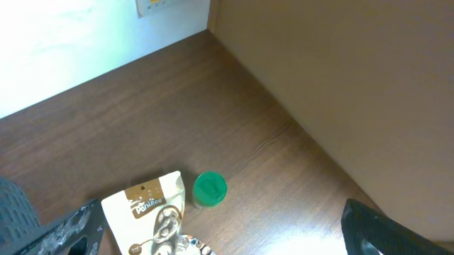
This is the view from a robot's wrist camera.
Input: What's the distance from my viewpoint to the green-lidded jar in centimeters?
Output: 45.3 centimetres
Input: Not the length, the width: how wide is the green-lidded jar in centimeters?
Output: 6.5 centimetres
